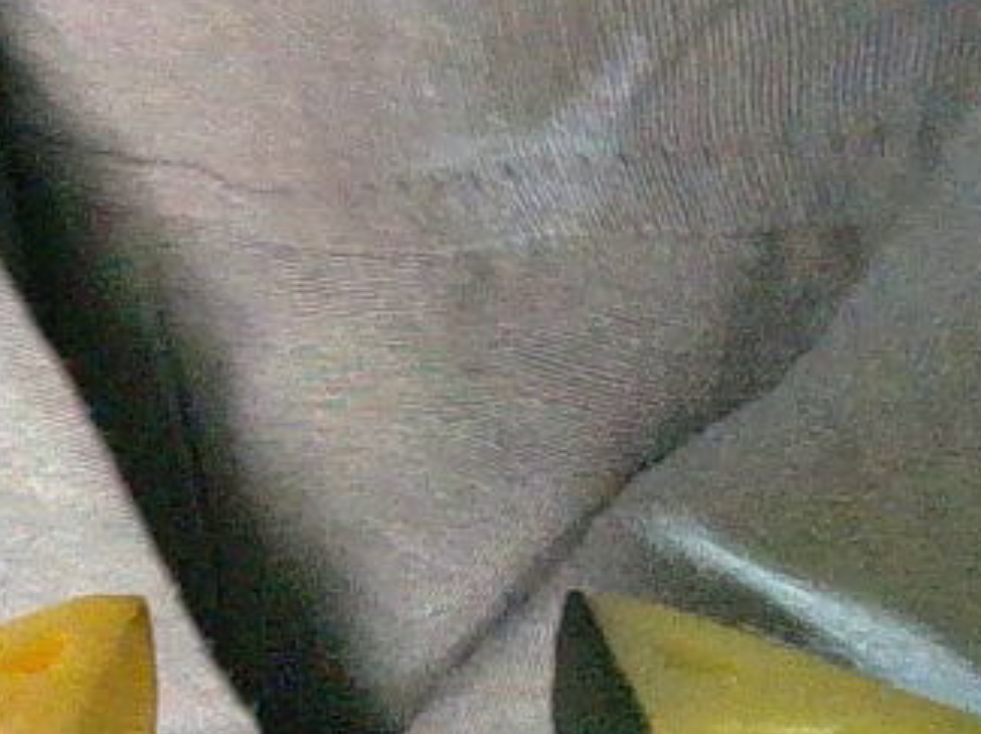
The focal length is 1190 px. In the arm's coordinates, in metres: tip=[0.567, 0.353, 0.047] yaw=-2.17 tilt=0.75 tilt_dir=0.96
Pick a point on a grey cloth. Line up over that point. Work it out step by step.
Grey cloth: pixel (596, 46)
Spot straight below the gripper: (539, 510)
Offset right in the image ≈ 0.002 m
Offset up in the image ≈ 0.045 m
Image right, in the arm's axes = (cos(yaw), sin(yaw)) = (cos(-2.17), sin(-2.17)) = (-0.564, -0.826)
Image up, in the arm's axes = (-sin(yaw), cos(yaw)) = (0.826, -0.564)
Move = offset right × image right + offset up × image up = 0.002 × (-0.564, -0.826) + 0.045 × (0.826, -0.564) = (0.036, -0.027) m
Goal = tip + move = (0.567, 0.353) + (0.036, -0.027) = (0.603, 0.326) m
Distance to move = √(0.036² + (-0.027)²) = 0.045 m
Lined up to begin with (within 0.02 m)? 0.045 ≥ 0.02, so no
